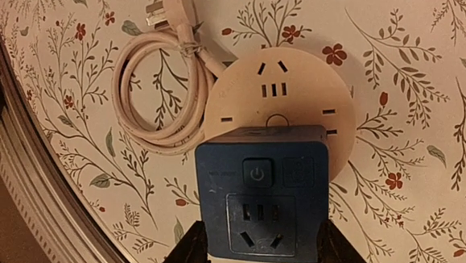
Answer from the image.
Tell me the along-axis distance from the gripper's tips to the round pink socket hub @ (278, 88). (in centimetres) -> I'd say 9.5 centimetres.
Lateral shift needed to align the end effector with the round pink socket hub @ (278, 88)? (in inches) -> Roughly 0.4 inches right for the round pink socket hub @ (278, 88).
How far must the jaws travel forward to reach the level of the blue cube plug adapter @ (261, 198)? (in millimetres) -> 20 millimetres along the approach axis.
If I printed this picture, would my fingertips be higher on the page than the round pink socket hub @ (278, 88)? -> No.
